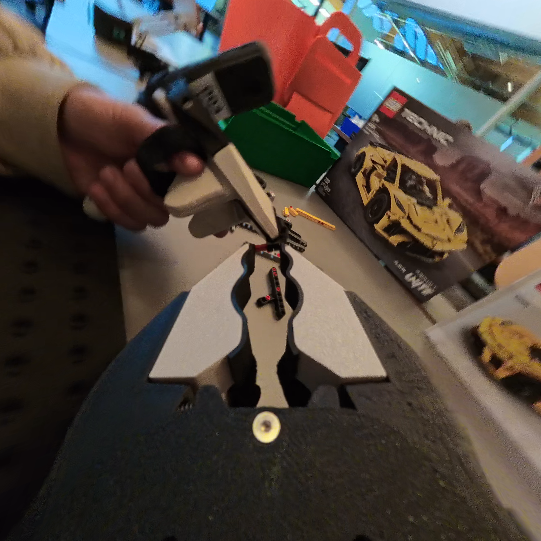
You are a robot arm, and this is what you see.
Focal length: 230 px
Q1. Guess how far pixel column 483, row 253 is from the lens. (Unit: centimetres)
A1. 39.8

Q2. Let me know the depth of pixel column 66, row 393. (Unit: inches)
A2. 4.6

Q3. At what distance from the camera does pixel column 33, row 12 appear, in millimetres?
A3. 1389

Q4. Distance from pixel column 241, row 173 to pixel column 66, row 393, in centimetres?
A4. 15.4

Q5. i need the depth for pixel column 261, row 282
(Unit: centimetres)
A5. 27.7

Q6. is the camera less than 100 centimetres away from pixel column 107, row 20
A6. Yes

